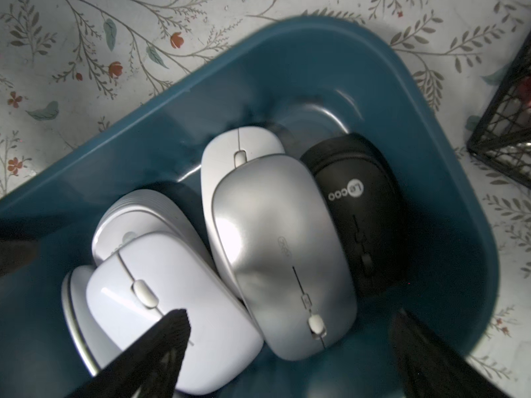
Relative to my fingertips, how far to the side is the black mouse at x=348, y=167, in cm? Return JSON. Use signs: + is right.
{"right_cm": 3.2}
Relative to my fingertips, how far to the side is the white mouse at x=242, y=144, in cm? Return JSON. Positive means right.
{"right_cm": -3.0}
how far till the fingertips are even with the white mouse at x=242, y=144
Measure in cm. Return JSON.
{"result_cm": 6.9}
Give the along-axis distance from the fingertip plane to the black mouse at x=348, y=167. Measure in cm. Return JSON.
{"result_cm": 5.8}
